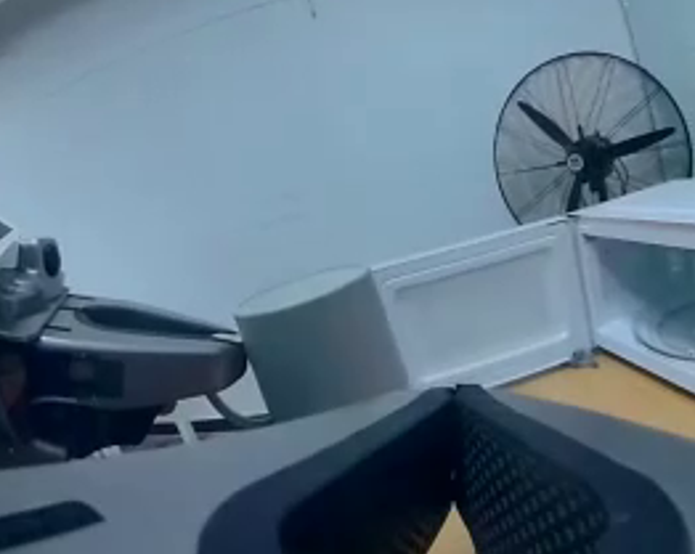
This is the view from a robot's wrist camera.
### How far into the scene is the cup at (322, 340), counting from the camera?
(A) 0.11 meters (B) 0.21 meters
(B) 0.21 meters

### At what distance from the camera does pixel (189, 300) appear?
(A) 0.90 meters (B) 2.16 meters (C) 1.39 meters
(B) 2.16 meters

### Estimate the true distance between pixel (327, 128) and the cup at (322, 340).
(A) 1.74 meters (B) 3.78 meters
(A) 1.74 meters

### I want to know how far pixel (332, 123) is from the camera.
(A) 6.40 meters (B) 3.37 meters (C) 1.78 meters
(C) 1.78 meters

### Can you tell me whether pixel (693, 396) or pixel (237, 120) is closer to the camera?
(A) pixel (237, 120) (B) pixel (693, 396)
(B) pixel (693, 396)

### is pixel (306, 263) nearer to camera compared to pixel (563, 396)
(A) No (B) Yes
(A) No

